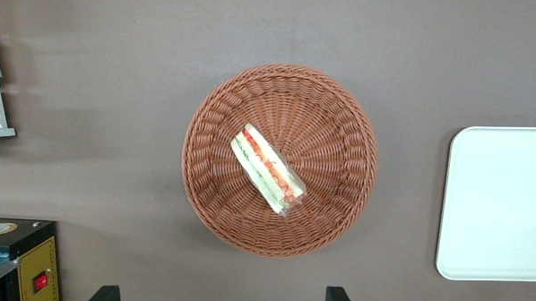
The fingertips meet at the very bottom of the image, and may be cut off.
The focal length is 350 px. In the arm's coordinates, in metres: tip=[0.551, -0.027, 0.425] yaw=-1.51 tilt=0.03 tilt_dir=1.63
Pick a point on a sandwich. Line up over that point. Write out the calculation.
Sandwich: at (267, 169)
Going straight down, the gripper lands at: (249, 177)
Error right in the picture ≈ 0.025 m
Error up in the picture ≈ 0.013 m
Picture right, in the arm's axes = (cos(yaw), sin(yaw)) = (cos(-1.51), sin(-1.51)) = (0.061, -0.998)
Picture up, in the arm's axes = (-sin(yaw), cos(yaw)) = (0.998, 0.061)
Move = error right × picture right + error up × picture up = 0.025 × (0.061, -0.998) + 0.013 × (0.998, 0.061) = (0.014, -0.024) m
Goal = tip + move = (0.551, -0.027) + (0.014, -0.024) = (0.565, -0.051) m
Length of the move = √(0.014² + (-0.024)²) = 0.028 m
Lined up already (within 0.02 m)? 0.028 ≥ 0.02, so no
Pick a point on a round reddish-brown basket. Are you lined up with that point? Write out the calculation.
Round reddish-brown basket: at (330, 122)
Going straight down, the gripper lands at: (249, 177)
Error right in the picture ≈ 0.126 m
Error up in the picture ≈ 0.076 m
Picture right, in the arm's axes = (cos(yaw), sin(yaw)) = (cos(-1.51), sin(-1.51)) = (0.061, -0.998)
Picture up, in the arm's axes = (-sin(yaw), cos(yaw)) = (0.998, 0.061)
Move = error right × picture right + error up × picture up = 0.126 × (0.061, -0.998) + 0.076 × (0.998, 0.061) = (0.084, -0.121) m
Goal = tip + move = (0.551, -0.027) + (0.084, -0.121) = (0.635, -0.148) m
Length of the move = √(0.084² + (-0.121)²) = 0.147 m
Lined up (within 0.02 m)? 0.147 ≥ 0.02, so no
